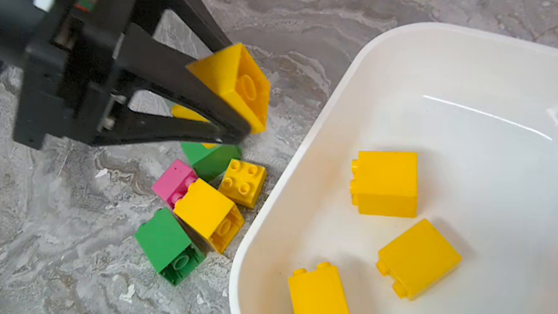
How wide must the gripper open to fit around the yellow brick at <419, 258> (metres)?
0.041
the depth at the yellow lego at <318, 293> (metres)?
0.259
